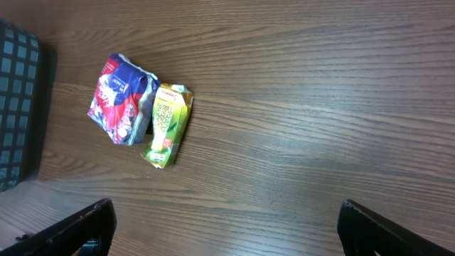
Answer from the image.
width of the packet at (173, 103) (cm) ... 5.2
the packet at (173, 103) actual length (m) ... 0.139
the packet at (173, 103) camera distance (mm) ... 377
